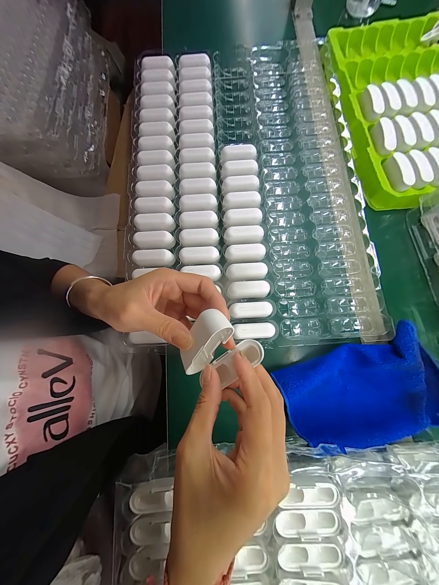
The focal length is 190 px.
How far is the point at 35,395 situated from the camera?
183mm

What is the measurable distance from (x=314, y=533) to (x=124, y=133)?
45.26 inches

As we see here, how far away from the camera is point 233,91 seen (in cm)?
38.1

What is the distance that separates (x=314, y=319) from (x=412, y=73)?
0.553 meters

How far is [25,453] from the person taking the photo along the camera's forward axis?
0.538 feet

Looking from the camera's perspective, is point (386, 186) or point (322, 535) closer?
point (322, 535)

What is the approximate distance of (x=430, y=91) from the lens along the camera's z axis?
0.328 metres

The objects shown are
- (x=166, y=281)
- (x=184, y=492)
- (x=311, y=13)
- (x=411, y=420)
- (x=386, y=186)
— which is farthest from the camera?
(x=311, y=13)

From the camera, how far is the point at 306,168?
1.110 ft

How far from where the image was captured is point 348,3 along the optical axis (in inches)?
16.43

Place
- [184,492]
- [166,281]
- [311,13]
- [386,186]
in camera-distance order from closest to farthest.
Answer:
[184,492] < [166,281] < [386,186] < [311,13]

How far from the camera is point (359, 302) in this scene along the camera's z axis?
293 millimetres

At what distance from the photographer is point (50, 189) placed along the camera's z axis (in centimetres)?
67.0

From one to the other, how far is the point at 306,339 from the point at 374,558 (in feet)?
0.783

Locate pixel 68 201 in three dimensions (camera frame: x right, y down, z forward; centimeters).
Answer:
(-56.7, -34.0, 69.4)

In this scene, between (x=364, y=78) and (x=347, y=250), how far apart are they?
395mm

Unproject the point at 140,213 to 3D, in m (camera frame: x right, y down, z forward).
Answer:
(-0.130, -0.129, 0.305)

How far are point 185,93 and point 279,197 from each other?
27.1 centimetres

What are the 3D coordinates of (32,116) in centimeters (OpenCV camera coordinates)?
(-52.1, -49.0, 51.6)

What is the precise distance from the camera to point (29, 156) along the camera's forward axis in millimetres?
603

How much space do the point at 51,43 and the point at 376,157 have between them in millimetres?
991
